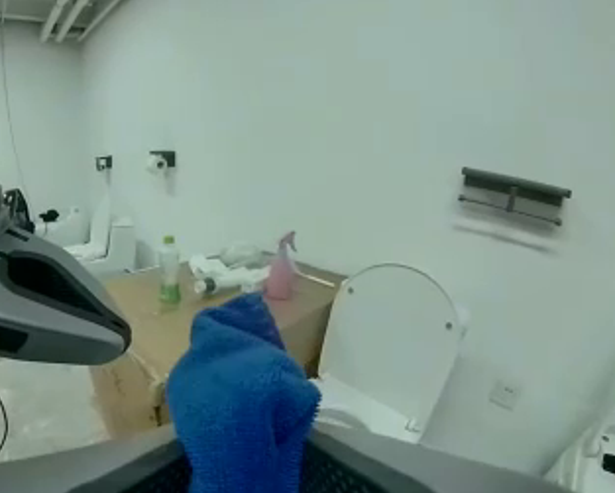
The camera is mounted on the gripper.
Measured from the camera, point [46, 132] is 2.57 m away.
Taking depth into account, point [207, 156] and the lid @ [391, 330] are 1.29 m apart.
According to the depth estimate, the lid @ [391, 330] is 0.80 m from the camera.
